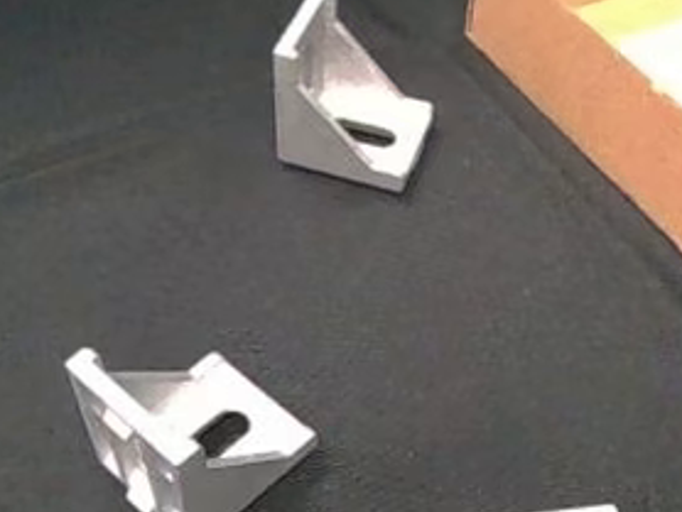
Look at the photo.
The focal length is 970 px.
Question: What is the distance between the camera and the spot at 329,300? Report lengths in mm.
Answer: Roughly 260 millimetres from the viewpoint.

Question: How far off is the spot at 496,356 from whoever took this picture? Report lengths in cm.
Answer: It's about 25.0 centimetres away.

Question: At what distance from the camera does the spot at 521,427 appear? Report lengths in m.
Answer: Roughly 0.236 metres.

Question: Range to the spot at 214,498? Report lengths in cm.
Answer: Close to 20.1 centimetres.

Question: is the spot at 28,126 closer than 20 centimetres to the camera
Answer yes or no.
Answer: No

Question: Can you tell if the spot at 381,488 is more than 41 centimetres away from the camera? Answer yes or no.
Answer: No

